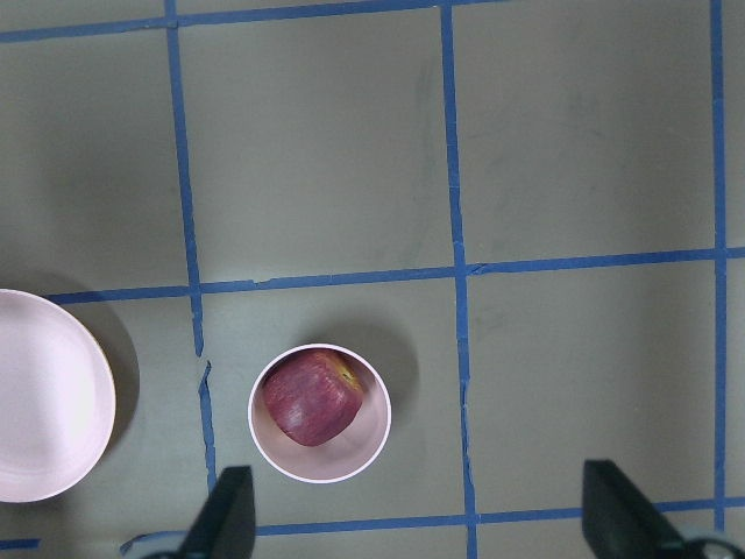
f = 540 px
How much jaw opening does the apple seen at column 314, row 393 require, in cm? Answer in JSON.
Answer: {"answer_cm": 8}
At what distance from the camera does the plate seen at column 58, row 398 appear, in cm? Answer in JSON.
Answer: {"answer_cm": 50}
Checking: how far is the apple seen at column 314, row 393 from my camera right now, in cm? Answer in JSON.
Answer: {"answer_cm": 46}
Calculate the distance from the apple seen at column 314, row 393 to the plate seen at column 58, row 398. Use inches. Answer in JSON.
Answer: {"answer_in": 10}
